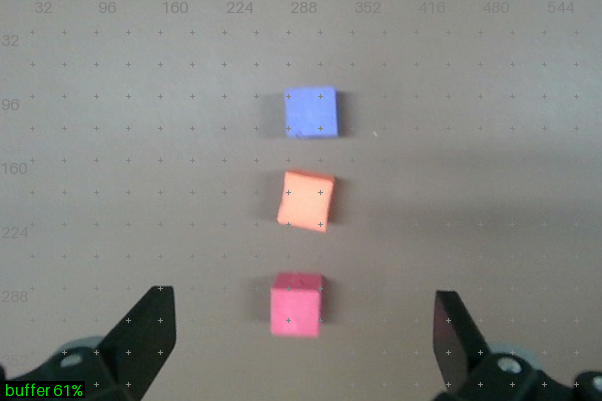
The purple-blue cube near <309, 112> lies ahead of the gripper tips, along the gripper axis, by 38 centimetres.
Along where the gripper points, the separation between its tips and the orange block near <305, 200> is 40 centimetres.
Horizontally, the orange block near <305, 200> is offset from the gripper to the left.
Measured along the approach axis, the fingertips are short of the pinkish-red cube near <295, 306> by 37 centimetres.
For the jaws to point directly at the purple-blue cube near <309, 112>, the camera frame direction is up.
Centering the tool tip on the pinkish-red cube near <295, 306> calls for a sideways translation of 4 centimetres to the left.
